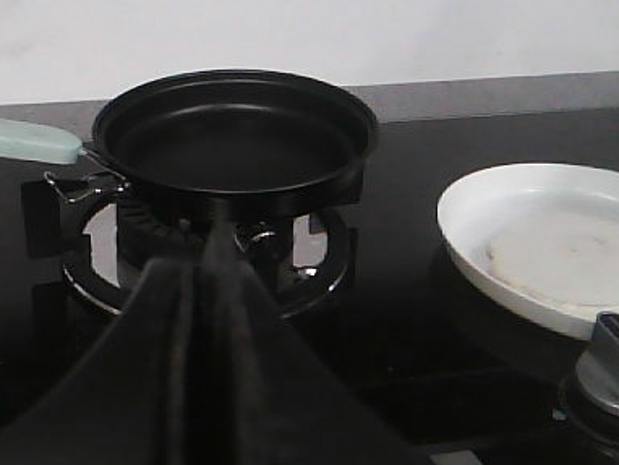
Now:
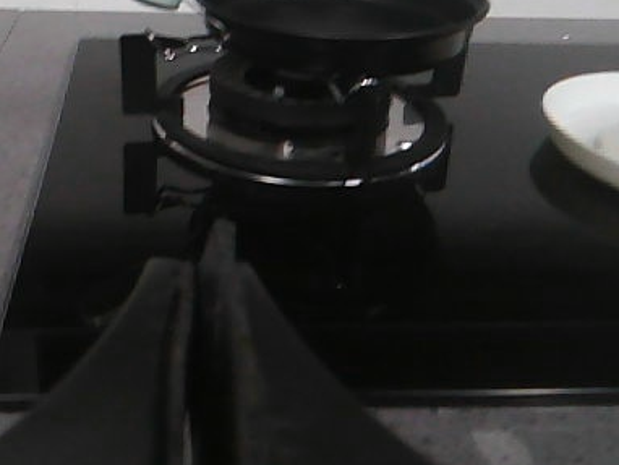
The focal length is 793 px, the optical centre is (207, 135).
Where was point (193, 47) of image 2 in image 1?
[96, 190]
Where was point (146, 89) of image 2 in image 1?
[50, 232]
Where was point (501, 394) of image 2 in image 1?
out of view
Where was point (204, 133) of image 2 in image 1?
[113, 274]
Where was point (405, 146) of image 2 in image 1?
[311, 272]
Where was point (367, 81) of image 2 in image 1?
[266, 233]
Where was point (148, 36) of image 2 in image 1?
[48, 180]
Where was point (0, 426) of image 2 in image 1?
out of view
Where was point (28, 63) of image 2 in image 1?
out of view
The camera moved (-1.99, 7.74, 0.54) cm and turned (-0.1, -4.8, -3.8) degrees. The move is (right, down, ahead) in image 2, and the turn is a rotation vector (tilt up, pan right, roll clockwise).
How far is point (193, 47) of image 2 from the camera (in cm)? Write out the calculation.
In image 1: (96, 190)
Lens distortion: small
Without the rotation = (96, 190) rotated by (0.1, 4.8, 3.8) degrees = (160, 183)
Disparity in y = 183 - 47 = 136 px
Pixels from centre = 183 - 135 = 48 px
Depth = (focal length · move down - pixels from centre · move ahead) / disparity = (793 · 7.74 - 48 · 0.54) / 136 = (6137.82 - 25.92) / 136 = 6111.9 / 136 = 44.9 cm
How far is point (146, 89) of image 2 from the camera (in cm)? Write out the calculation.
In image 1: (50, 232)
Lens distortion: small
Without the rotation = (50, 232) rotated by (0.1, 4.8, 3.8) degrees = (112, 221)
Disparity in y = 221 - 89 = 132 px
Pixels from centre = 221 - 135 = 86 px
Depth = (focal length · move down - pixels from centre · move ahead) / disparity = (793 · 7.74 - 86 · 0.54) / 132 = (6137.82 - 46.44) / 132 = 6091.38 / 132 = 46.1 cm
